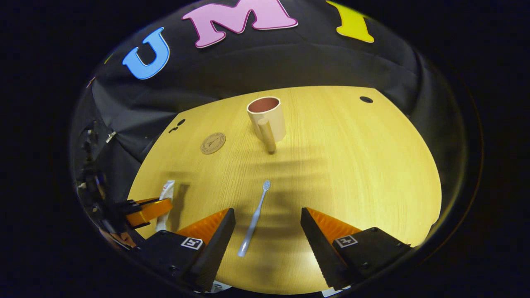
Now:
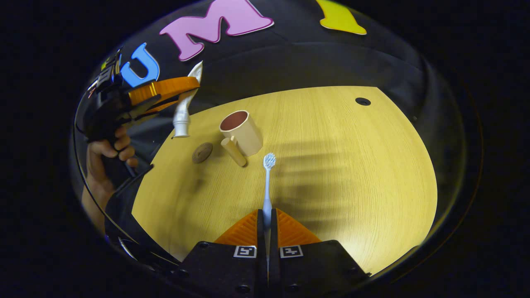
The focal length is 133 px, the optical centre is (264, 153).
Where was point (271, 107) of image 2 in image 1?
[284, 100]
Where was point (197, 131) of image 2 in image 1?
[202, 123]
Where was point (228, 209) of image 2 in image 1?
[260, 199]
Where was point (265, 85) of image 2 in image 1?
[276, 80]
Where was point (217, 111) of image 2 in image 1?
[221, 105]
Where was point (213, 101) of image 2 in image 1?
[219, 94]
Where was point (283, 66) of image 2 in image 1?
[296, 64]
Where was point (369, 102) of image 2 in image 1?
[372, 101]
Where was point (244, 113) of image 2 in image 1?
[274, 99]
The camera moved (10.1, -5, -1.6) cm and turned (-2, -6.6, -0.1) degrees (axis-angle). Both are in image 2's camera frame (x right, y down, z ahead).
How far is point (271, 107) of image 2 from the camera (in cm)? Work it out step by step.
In image 1: (284, 100)
Lens distortion: too large to triangulate
Estimated depth ≈ 45.7 cm
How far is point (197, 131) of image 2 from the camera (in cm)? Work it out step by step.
In image 1: (202, 123)
Lens distortion: too large to triangulate
Estimated depth ≈ 54.2 cm
